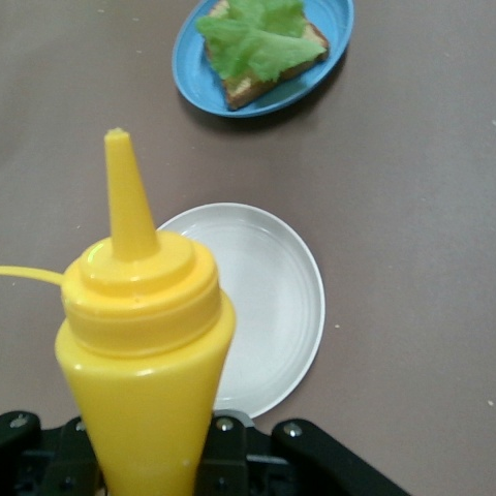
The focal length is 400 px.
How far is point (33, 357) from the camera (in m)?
0.45
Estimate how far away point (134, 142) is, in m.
0.48
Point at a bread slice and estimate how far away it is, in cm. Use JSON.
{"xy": [245, 88], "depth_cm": 41.0}
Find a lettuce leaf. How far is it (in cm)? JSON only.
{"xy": [256, 38], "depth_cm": 40.5}
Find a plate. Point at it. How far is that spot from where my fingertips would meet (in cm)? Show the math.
Where the fingertips would meet: pixel (178, 395), depth ~ 16.4 cm
Plate: pixel (268, 268), depth ~ 36.6 cm
Ahead = object depth - fingertip depth = 36.6 - 16.4 = 20.2 cm
Right of the fingertips ~ 6.8 cm
Down from the fingertips ~ -4.3 cm
Total distance = sqrt(ahead**2 + right**2 + down**2) = sqrt(20.2**2 + 6.8**2 + (-4.3)**2) = 21.7 cm
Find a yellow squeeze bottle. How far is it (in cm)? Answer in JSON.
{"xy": [146, 331], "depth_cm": 8.7}
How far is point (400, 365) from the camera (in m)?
0.31
